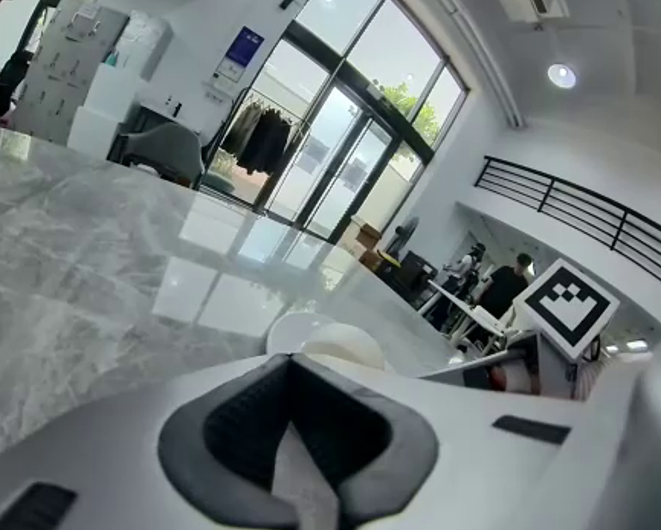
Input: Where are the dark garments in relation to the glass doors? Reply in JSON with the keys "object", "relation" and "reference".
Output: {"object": "dark garments", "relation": "next to", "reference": "glass doors"}
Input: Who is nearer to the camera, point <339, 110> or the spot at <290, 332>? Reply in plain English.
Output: Going with the spot at <290, 332>.
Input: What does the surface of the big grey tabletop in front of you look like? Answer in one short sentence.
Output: It is glossy and has pale, marble-like veins.
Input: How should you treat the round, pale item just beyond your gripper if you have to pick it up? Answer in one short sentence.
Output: Approach it slowly and grip it gently by its edge, since it could be breakable.
